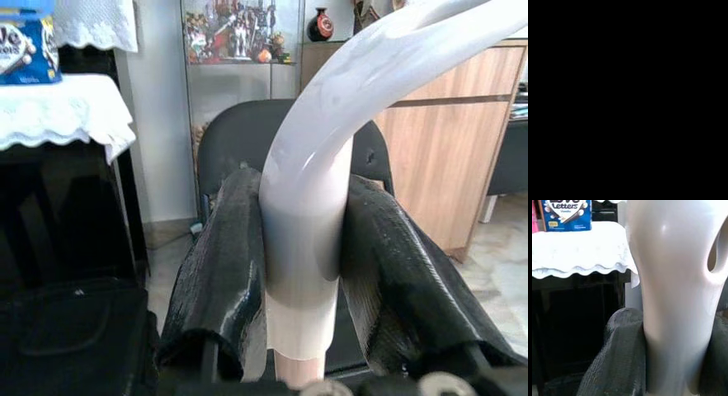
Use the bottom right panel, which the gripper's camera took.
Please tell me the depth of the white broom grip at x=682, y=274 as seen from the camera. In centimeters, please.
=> The depth is 5.8 cm.
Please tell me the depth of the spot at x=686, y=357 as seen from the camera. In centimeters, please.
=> The depth is 7.0 cm.
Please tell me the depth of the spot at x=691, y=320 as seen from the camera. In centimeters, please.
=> The depth is 6.4 cm.
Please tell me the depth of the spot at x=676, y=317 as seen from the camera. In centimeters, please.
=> The depth is 6.3 cm.
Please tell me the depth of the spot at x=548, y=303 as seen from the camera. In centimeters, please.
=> The depth is 92.1 cm.
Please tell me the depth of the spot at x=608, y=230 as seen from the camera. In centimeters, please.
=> The depth is 79.2 cm.
